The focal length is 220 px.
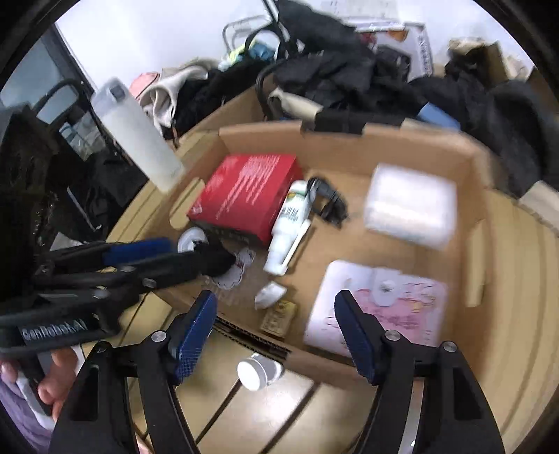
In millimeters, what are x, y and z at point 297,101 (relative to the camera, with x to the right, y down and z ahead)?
(45, -282, 380)

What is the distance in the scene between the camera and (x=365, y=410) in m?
0.119

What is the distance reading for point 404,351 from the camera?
61mm

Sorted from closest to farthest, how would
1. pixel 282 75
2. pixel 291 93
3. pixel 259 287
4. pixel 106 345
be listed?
pixel 106 345
pixel 259 287
pixel 282 75
pixel 291 93

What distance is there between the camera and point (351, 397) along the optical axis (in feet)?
0.424

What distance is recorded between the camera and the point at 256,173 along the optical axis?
232 mm

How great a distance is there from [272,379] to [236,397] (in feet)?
0.151

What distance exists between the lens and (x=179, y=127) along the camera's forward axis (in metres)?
0.483

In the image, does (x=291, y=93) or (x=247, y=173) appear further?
(x=291, y=93)

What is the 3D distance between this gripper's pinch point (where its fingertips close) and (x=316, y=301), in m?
0.048

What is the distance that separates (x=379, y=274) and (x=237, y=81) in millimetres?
581

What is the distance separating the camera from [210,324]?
0.326 feet

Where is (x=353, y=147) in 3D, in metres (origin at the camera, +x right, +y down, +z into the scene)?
(0.081, -0.094, 0.201)

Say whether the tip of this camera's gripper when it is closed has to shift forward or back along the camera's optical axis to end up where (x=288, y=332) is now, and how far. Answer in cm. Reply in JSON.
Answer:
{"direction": "forward", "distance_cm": 4.4}

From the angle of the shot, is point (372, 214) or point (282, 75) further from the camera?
point (282, 75)

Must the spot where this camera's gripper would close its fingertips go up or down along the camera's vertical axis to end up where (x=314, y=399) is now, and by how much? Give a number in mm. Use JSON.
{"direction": "down", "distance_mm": 96}

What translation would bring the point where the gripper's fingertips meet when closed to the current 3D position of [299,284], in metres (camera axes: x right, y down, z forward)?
(0.020, 0.006, 0.064)

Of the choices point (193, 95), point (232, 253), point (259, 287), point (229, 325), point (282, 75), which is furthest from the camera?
point (193, 95)

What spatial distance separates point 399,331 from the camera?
129 millimetres

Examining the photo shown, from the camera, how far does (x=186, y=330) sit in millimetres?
78

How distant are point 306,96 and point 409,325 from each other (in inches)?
17.28

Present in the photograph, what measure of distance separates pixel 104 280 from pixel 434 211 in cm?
22.5

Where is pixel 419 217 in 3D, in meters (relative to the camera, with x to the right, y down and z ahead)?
(0.120, -0.016, 0.150)

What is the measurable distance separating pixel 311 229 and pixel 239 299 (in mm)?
100

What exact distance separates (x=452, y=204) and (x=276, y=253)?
16.8 centimetres

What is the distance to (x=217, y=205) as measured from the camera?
0.744 ft

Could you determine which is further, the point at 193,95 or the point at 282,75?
the point at 193,95
